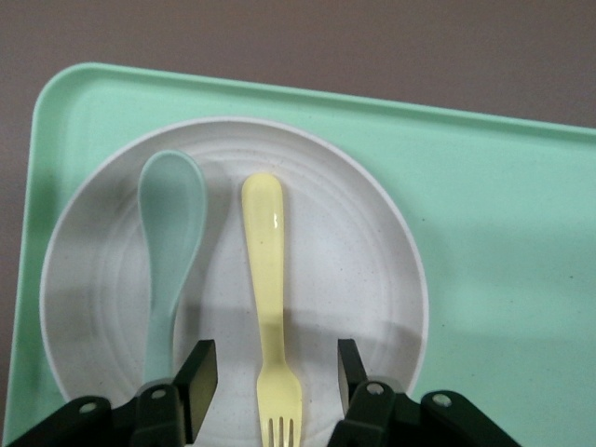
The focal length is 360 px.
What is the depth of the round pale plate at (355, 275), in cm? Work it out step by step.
Actual size ~ 19.2 cm
Opposite edges: (42, 282), (424, 282)
Size in the image = 424 - 42 = 382 px
Depth = focal length * actual size / size in the image = 360 * 19.2 / 382 = 18.1 cm
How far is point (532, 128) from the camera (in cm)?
18.6
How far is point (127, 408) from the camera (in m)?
0.114
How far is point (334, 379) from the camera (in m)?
0.205
